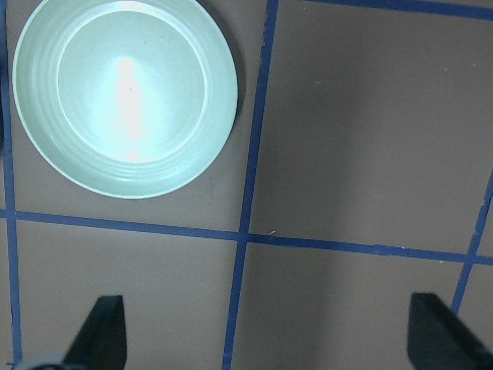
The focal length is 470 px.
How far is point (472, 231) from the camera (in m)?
0.482
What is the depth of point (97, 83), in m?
0.429
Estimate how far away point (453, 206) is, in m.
0.473
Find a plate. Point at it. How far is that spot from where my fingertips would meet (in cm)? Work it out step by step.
Where the fingertips would meet: at (265, 304), depth ≈ 15.9 cm
Plate: at (126, 79), depth ≈ 42.9 cm
Ahead = object depth − fingertip depth = 42.9 − 15.9 = 27.0 cm
Right of the fingertips ≈ -10.7 cm
Down from the fingertips ≈ -13.7 cm
Total distance = √(ahead² + right² + down²) = √(27.0² + (-10.7)² + (-13.7)²) = 32.1 cm
